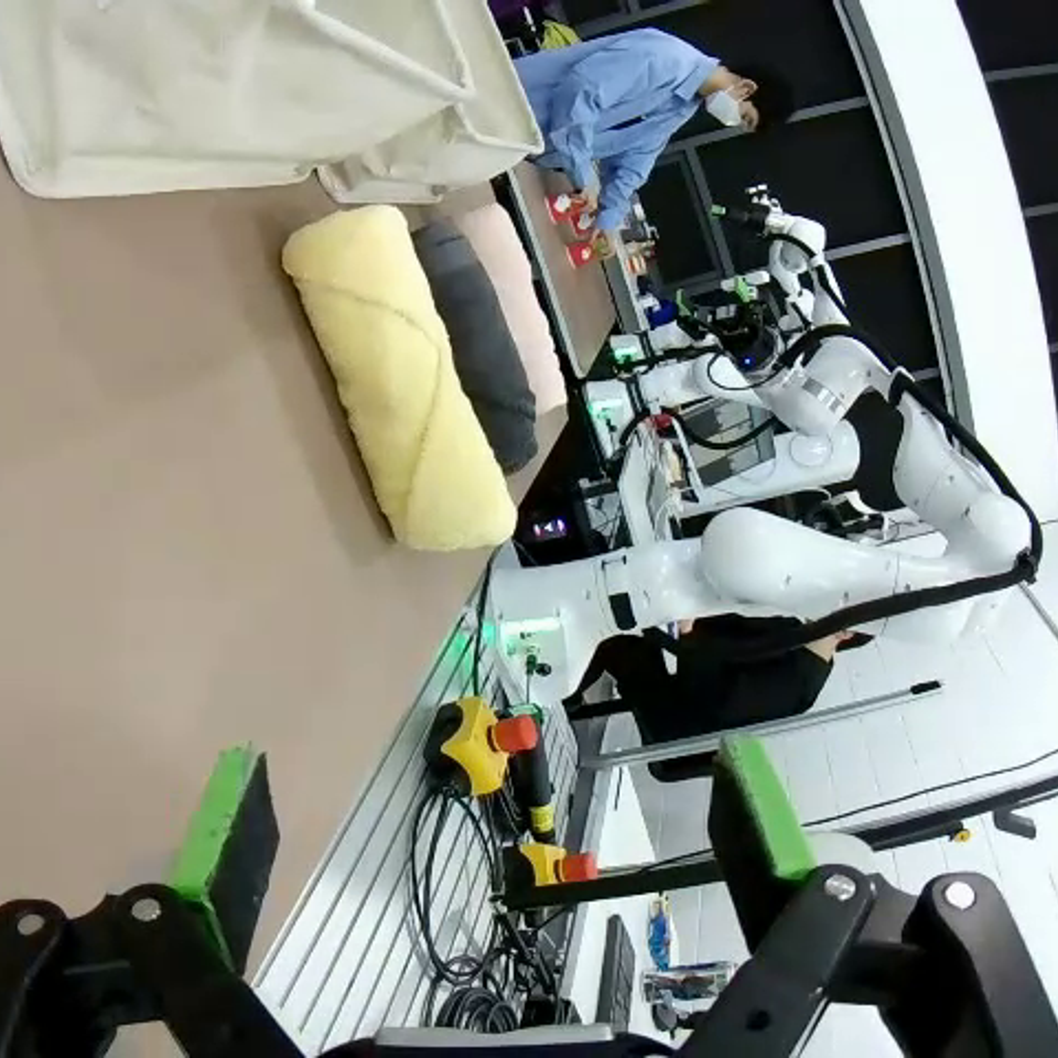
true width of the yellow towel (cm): 7.4
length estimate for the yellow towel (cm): 21.5
